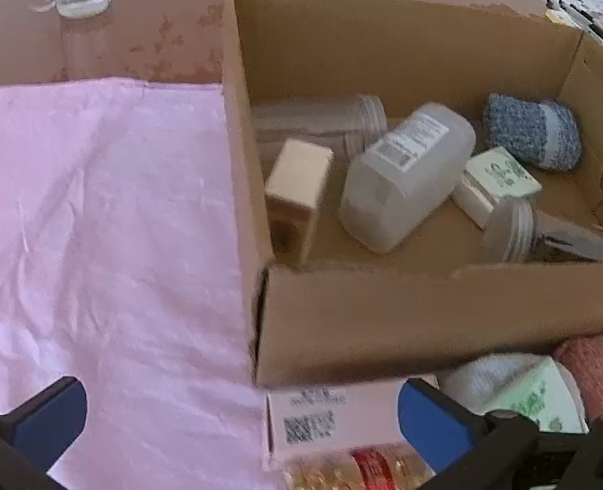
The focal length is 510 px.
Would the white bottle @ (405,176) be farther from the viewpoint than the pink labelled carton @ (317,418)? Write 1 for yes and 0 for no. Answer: 1
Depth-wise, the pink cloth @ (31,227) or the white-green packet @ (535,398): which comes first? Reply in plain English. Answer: For the pink cloth @ (31,227) versus the white-green packet @ (535,398), closer to the camera is the white-green packet.
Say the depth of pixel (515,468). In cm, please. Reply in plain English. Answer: Pixel (515,468) is at a depth of 7.9 cm.
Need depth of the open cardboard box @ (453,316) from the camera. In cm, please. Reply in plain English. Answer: The z-distance from the camera to the open cardboard box @ (453,316) is 19.7 cm.
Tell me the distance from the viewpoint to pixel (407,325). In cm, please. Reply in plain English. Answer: The distance between the lens and pixel (407,325) is 19.8 cm.
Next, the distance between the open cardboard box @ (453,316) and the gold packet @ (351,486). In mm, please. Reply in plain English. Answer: Taking depth into account, the open cardboard box @ (453,316) and the gold packet @ (351,486) are 78 mm apart.
